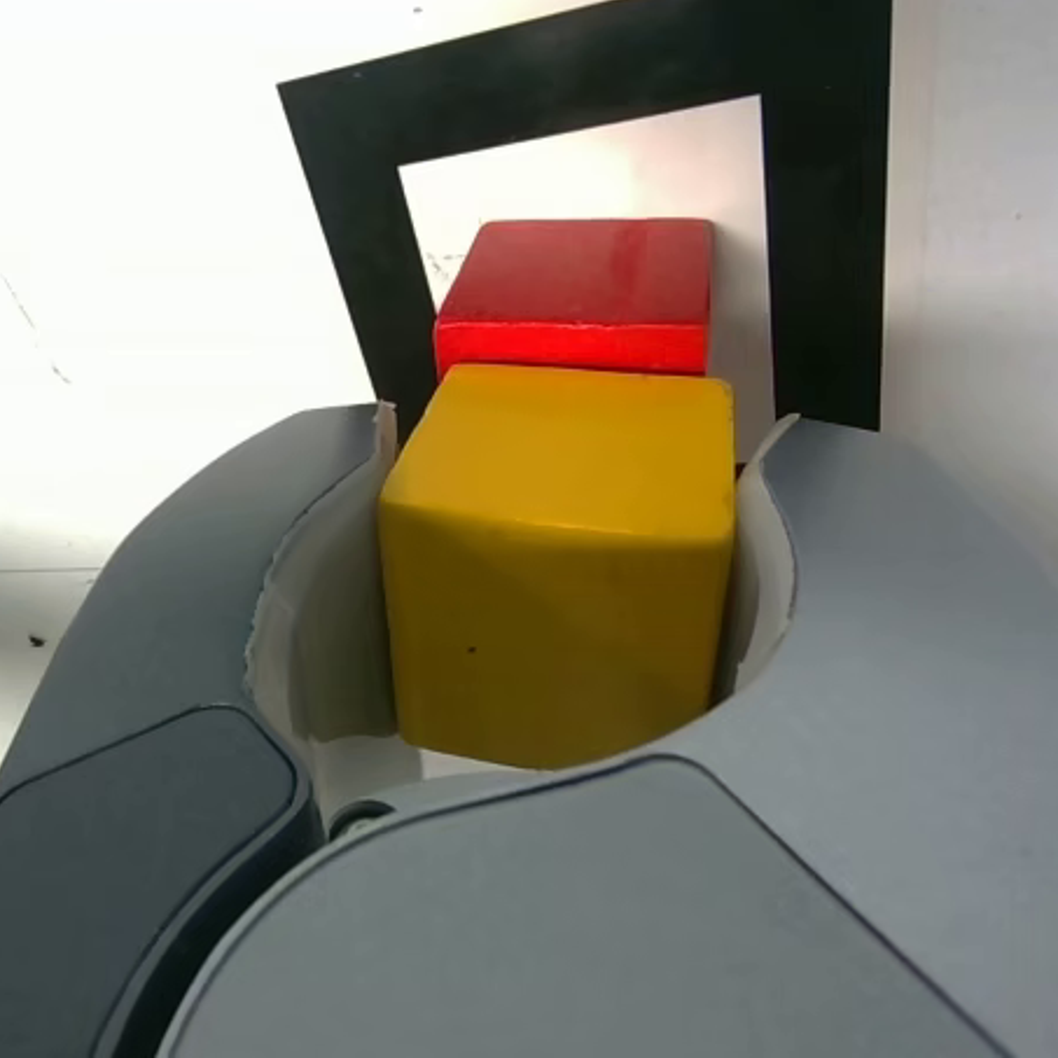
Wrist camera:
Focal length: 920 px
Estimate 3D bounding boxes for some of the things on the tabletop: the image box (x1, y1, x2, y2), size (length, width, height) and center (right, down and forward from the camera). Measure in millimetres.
red cube: [434, 220, 712, 376]; [39, 8, 42]; [9, -40, 148] mm

